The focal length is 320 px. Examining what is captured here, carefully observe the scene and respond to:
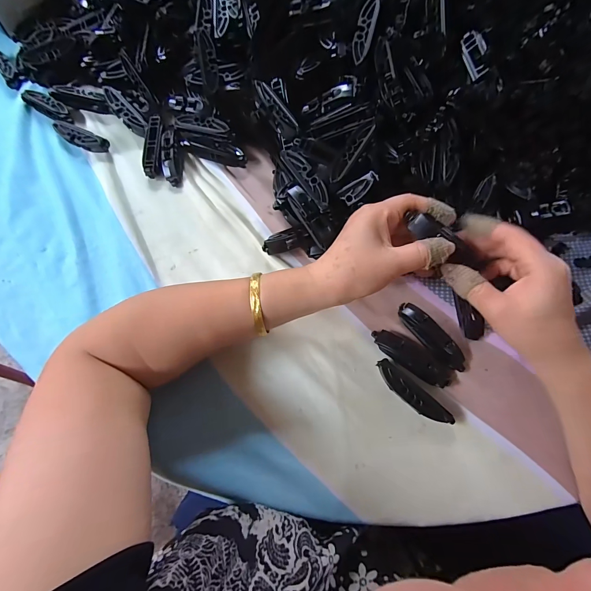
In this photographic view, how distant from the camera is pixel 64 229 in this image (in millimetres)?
361

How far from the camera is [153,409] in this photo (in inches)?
11.28

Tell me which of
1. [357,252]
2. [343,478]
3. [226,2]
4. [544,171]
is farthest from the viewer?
[226,2]

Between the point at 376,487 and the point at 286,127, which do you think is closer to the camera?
the point at 376,487

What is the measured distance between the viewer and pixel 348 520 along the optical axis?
0.271 metres

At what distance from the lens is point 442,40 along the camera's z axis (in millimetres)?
317

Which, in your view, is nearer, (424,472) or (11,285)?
(424,472)

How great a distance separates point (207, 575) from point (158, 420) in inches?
5.59

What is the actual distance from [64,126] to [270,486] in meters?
0.469

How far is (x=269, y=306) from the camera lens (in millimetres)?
256

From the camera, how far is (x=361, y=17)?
0.321 m

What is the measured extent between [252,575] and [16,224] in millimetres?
423

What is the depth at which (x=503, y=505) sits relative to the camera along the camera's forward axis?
0.909ft

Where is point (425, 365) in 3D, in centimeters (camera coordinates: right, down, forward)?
(12.2, 6.6, 30.1)

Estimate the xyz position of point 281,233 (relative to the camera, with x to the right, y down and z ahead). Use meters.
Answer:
(-0.015, -0.067, 0.347)

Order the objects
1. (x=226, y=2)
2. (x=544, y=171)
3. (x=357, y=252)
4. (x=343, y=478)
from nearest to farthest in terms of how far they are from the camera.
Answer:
(x=357, y=252) < (x=343, y=478) < (x=544, y=171) < (x=226, y=2)

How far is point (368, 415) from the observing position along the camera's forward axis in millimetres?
298

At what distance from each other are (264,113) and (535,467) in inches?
17.29

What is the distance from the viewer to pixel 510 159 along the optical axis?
323 millimetres

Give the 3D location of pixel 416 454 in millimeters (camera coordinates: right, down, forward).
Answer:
(110, 145, 291)

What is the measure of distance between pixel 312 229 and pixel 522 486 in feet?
0.993

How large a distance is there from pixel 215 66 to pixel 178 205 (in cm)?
16.1

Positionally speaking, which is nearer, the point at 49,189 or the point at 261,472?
the point at 261,472
